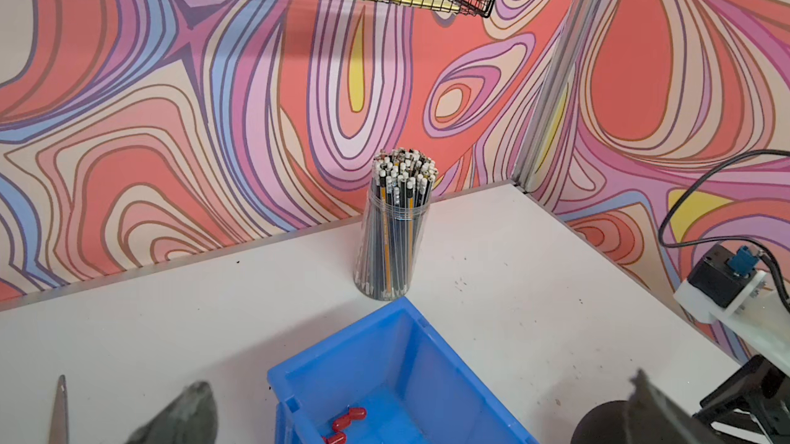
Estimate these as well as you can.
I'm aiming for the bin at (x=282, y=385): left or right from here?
Left
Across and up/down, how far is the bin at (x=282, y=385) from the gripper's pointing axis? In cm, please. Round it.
Left 11 centimeters, down 21 centimeters
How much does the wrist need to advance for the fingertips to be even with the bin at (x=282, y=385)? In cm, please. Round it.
~17 centimeters
